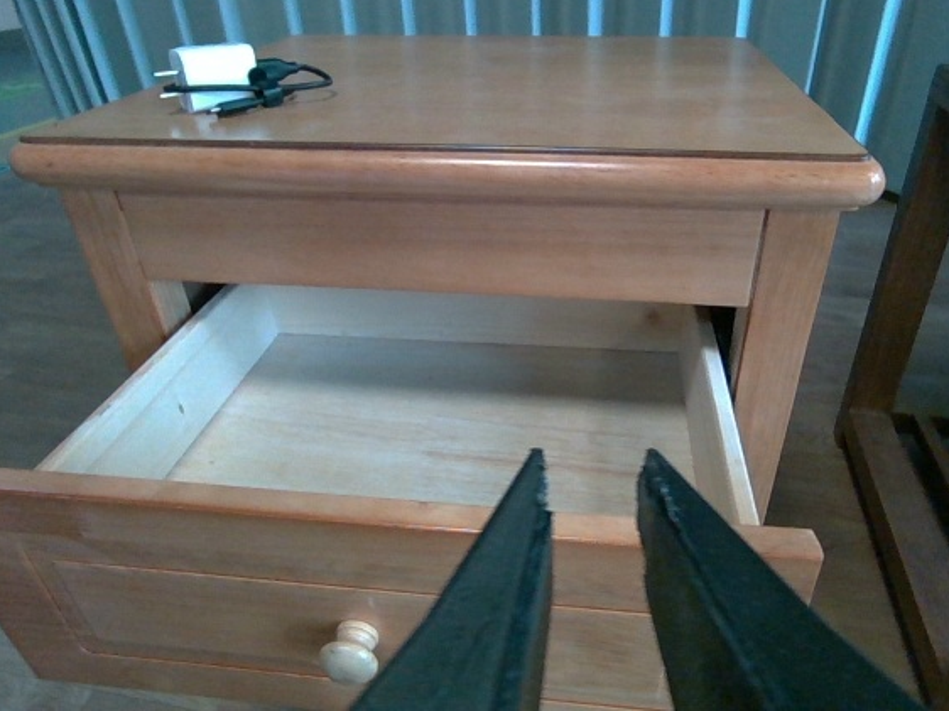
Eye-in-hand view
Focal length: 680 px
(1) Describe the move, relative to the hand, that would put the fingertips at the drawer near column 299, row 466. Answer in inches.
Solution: 6.0 to the left, 9.1 down, 9.7 forward
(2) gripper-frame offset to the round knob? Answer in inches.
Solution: 3.2 to the left, 7.6 down, 3.6 forward
